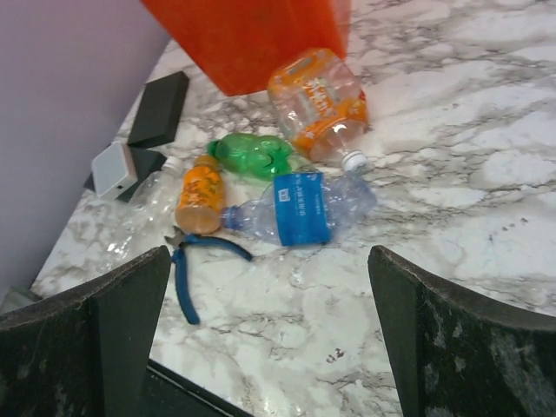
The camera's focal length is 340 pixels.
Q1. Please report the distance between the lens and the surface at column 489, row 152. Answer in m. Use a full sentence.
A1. Relative to the camera, the surface at column 489, row 152 sits at a depth of 0.380 m.

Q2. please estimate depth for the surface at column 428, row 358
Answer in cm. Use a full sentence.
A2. The camera sees the surface at column 428, row 358 at a depth of 8.9 cm.

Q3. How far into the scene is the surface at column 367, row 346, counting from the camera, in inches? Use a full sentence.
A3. The camera sees the surface at column 367, row 346 at a depth of 13.7 in.

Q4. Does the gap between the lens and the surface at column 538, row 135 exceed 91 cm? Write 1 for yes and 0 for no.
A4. 0

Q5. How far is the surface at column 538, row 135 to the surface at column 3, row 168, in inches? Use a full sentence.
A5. The vector from the surface at column 538, row 135 to the surface at column 3, row 168 has a length of 32.1 in.

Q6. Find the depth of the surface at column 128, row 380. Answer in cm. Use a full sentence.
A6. From the viewpoint of this photo, the surface at column 128, row 380 is 11.0 cm away.

